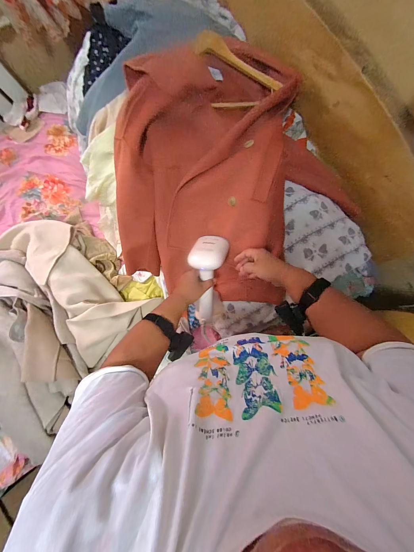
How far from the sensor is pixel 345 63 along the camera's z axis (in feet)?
1.67

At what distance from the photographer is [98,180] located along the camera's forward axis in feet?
2.35

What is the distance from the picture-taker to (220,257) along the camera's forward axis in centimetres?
58.4

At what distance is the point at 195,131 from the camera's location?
57.8 centimetres

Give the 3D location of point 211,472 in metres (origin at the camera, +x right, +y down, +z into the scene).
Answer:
(0.004, 0.172, 0.196)

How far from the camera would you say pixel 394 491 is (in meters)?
0.16

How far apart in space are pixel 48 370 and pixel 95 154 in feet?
2.33

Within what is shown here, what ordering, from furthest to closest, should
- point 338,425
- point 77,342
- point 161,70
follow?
point 77,342 → point 161,70 → point 338,425

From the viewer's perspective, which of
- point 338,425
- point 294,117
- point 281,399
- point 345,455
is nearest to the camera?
point 345,455

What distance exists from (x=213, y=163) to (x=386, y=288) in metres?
0.76

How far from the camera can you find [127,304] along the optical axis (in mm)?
851

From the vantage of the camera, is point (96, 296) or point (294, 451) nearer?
point (294, 451)

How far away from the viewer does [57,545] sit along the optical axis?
0.16 metres

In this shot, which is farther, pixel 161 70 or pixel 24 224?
pixel 24 224

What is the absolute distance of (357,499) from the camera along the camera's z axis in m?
0.17

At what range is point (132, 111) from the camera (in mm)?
565

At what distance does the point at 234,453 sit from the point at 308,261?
1.671 feet

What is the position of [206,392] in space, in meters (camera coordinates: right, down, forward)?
(0.000, 0.149, 0.285)

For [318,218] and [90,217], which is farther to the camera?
[90,217]

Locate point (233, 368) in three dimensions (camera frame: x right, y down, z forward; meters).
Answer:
(0.040, 0.141, 0.341)

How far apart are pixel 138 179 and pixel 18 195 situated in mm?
791

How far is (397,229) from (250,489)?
2.631 feet

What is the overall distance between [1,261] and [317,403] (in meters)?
1.13
